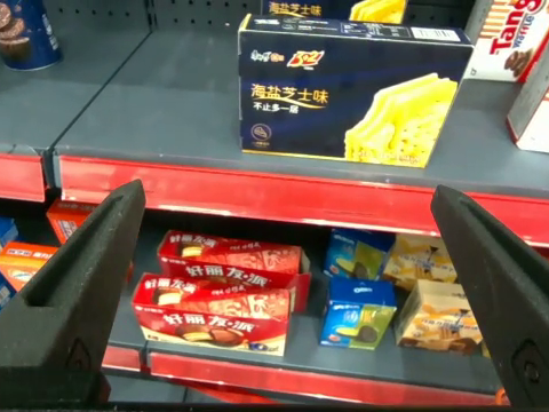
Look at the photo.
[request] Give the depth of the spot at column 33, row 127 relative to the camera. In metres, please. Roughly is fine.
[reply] 0.31 metres, roughly.
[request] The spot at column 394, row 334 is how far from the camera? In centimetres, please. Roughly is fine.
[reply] It's about 56 centimetres away.
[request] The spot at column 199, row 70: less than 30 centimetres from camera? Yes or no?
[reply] No.
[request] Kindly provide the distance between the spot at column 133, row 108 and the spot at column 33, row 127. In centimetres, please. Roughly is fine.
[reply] Approximately 8 centimetres.
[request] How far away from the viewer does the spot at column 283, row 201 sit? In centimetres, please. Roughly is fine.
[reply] About 28 centimetres.
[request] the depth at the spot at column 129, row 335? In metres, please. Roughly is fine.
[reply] Estimated at 0.55 metres.
